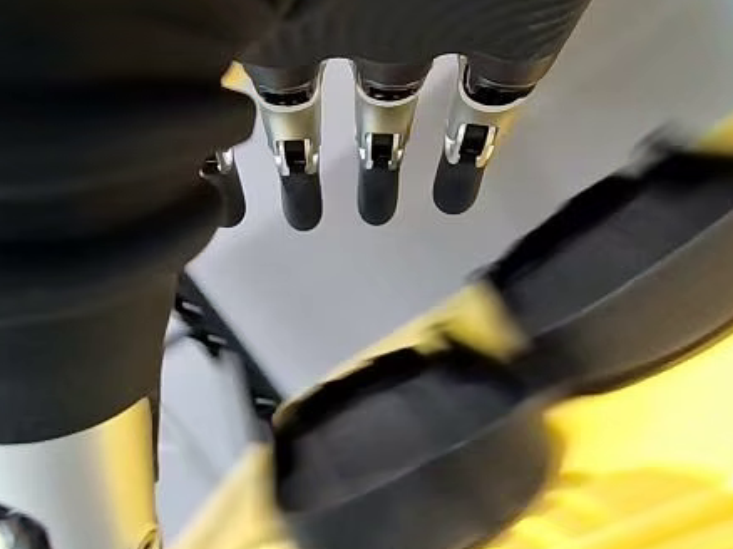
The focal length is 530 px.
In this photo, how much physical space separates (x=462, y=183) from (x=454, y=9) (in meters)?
0.094

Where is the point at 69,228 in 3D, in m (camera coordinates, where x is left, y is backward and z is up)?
(0.032, -0.056, 0.005)

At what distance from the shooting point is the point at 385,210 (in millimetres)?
192

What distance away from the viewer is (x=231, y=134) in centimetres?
6.8

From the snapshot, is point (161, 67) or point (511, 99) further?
point (511, 99)

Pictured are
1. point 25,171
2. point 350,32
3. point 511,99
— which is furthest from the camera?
point 511,99

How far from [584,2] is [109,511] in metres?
0.107

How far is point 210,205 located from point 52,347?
0.026 m

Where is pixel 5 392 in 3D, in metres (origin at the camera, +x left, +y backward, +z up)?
(0.042, -0.059, -0.014)

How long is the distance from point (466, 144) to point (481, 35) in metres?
0.074

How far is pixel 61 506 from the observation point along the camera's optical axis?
70 mm

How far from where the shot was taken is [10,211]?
52 millimetres

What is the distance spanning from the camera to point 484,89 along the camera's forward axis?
134mm

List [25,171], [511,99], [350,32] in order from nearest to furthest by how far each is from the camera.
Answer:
[25,171] → [350,32] → [511,99]

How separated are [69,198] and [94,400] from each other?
0.027 meters

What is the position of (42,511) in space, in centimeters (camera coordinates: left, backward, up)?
(4.5, -7.0, -3.3)

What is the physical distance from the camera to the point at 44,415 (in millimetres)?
63

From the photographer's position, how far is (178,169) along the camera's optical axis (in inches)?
2.43

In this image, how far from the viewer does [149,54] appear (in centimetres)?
5.4

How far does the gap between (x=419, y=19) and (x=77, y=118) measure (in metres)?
0.053

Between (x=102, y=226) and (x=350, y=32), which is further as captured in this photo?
(x=350, y=32)

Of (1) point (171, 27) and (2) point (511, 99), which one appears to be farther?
(2) point (511, 99)

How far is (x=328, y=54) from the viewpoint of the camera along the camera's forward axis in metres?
0.088
